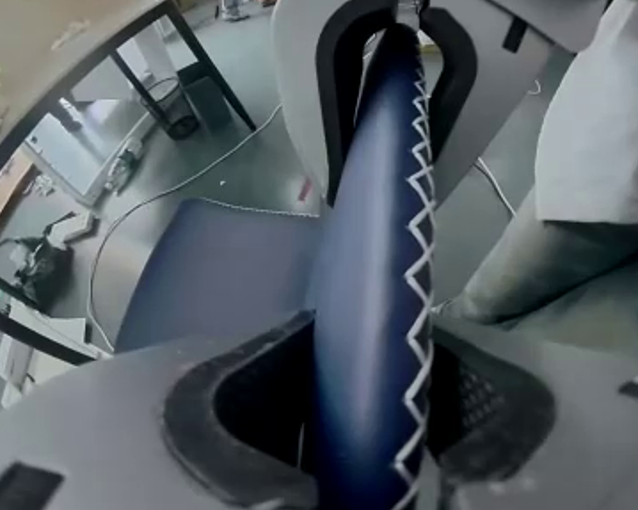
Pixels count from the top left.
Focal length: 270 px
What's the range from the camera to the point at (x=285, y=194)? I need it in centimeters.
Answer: 107.1 cm.
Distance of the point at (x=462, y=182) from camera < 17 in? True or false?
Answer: false
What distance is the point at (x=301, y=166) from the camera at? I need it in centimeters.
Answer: I'd estimate 110.9 cm.
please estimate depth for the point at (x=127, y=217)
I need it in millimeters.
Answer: Estimated at 1184 mm.
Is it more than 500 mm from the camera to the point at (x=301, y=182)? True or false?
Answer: true
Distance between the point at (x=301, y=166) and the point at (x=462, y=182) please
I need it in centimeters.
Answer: The distance is about 68.3 cm.
